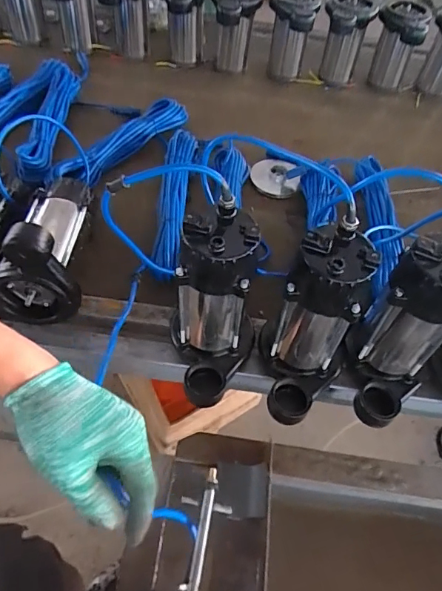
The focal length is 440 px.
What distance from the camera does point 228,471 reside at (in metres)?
0.56

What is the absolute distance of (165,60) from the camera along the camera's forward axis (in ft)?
3.73

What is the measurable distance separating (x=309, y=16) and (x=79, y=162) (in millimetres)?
650

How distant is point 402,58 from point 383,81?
6.7 cm

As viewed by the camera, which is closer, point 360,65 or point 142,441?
point 142,441

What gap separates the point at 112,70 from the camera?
1.15 meters

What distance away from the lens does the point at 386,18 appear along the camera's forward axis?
3.514 ft

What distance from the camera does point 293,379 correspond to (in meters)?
0.60

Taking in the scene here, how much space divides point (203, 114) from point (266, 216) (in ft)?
1.32

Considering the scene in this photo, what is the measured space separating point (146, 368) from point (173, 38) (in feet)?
2.77

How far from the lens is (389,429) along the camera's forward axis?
1484 millimetres

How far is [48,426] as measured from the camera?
0.34 metres

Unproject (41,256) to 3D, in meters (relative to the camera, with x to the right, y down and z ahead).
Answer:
(-0.230, -0.051, 0.571)

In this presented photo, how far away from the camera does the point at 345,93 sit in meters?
1.14

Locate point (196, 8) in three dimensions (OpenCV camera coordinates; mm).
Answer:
(-57, -673, 1021)

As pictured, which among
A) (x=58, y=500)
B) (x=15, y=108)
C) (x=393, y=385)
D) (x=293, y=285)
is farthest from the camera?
(x=58, y=500)

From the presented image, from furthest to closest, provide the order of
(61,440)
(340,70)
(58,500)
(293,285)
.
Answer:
(58,500)
(340,70)
(293,285)
(61,440)

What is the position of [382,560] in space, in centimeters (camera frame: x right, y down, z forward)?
(25.6, 41.8, 71.5)

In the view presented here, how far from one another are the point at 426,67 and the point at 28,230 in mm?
1158

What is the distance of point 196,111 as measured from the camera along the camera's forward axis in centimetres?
106.8

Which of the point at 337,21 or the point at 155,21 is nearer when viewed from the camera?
the point at 337,21

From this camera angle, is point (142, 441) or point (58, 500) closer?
point (142, 441)

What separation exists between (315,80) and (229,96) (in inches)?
10.16
